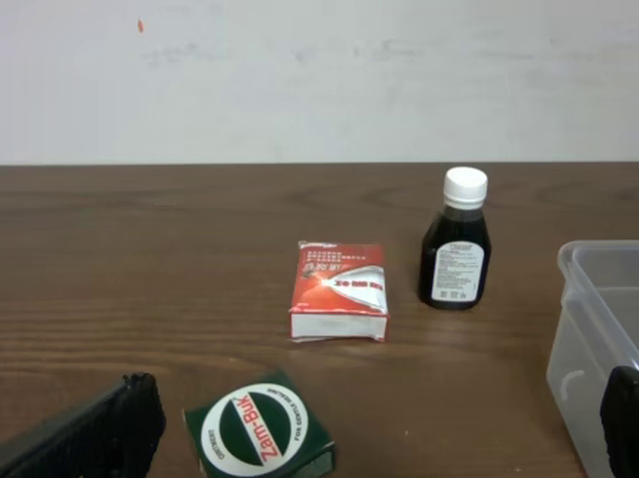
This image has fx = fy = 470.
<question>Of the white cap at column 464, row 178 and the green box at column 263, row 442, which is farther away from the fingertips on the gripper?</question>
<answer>the white cap</answer>
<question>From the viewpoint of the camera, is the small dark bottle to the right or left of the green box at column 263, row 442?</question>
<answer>right</answer>
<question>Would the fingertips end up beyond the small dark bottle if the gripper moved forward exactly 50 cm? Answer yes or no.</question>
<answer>yes</answer>
